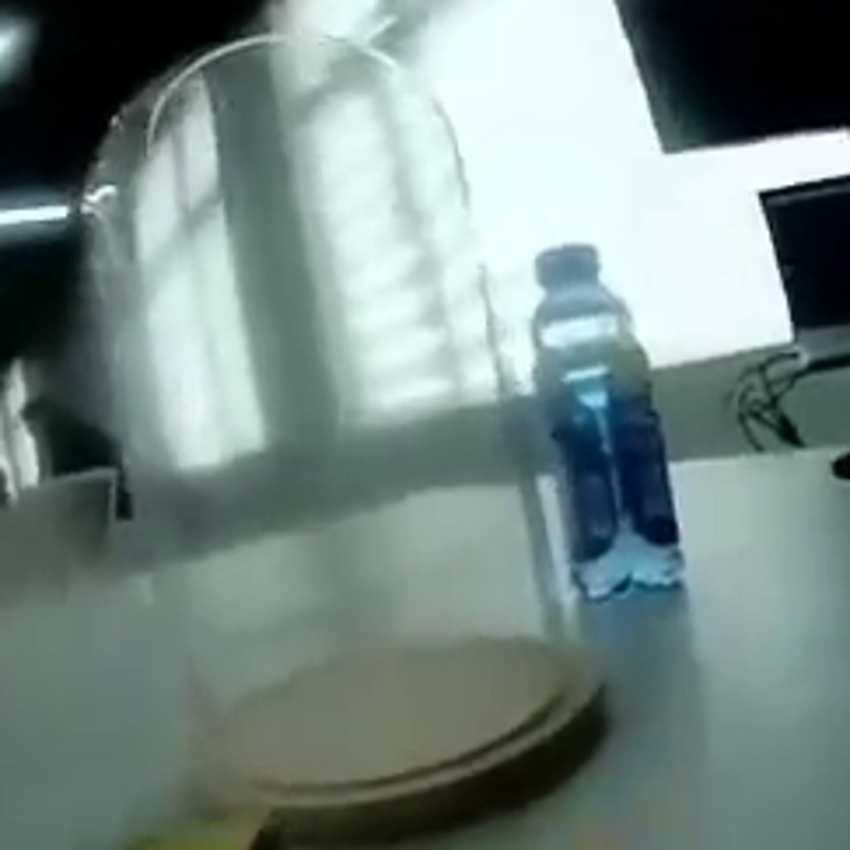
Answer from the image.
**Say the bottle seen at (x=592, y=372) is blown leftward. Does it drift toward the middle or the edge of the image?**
the middle

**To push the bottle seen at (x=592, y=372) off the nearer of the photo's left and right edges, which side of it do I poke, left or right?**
left

